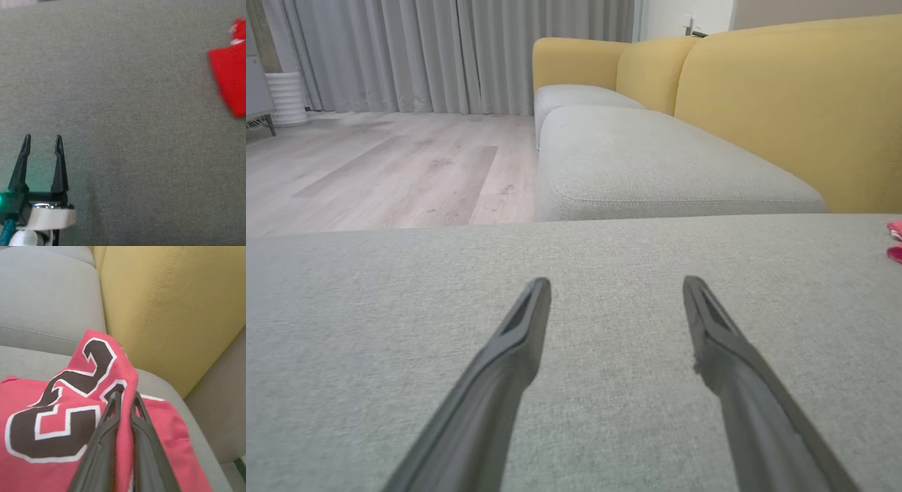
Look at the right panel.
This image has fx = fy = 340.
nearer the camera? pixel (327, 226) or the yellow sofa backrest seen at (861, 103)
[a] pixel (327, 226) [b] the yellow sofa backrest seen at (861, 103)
b

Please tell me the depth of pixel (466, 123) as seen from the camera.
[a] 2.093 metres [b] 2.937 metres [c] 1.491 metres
b

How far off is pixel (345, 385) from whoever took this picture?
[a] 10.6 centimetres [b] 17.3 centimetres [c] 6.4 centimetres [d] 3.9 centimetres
b

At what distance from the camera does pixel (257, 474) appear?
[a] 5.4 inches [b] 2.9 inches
a

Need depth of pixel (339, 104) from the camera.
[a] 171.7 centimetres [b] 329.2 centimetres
b

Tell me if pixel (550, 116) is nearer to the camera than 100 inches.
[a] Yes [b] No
a

